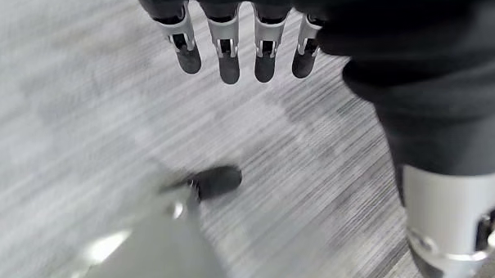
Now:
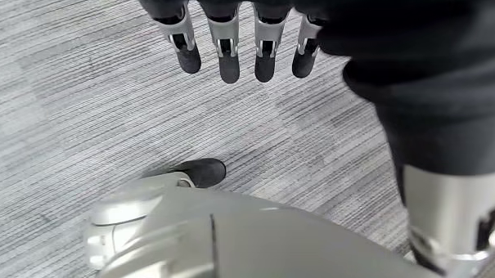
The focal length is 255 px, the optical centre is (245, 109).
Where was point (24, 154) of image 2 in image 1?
[38, 183]
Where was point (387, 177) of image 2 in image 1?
hidden
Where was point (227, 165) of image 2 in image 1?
[242, 168]
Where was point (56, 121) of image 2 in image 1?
[66, 145]
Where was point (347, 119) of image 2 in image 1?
[352, 109]
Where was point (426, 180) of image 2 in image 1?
on the gripper
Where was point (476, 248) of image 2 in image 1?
on the gripper
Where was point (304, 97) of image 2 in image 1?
[309, 92]
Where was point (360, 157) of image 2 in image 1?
[369, 144]
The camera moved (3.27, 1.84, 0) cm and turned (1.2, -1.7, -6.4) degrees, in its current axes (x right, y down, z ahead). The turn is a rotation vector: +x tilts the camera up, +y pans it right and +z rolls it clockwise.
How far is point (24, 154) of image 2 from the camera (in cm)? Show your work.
Match in image 1: (38, 183)
Lens distortion: small
Without the rotation = (38, 183) rotated by (-1.2, 1.7, 6.4) degrees = (42, 164)
Shift in x = 42 - 24 = 18 px
Pixels from centre = 42 - 245 = -203 px
Depth = (focal length · move right - pixels from centre · move ahead) / shift = (255 · 3.27 - (-203) · 0) / 18 = (833.85 - 0) / 18 = 833.85 / 18 = 46.3 cm
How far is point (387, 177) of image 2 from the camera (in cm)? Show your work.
Match in image 1: hidden, so can't triangulate
Depth ≈ 62.2 cm
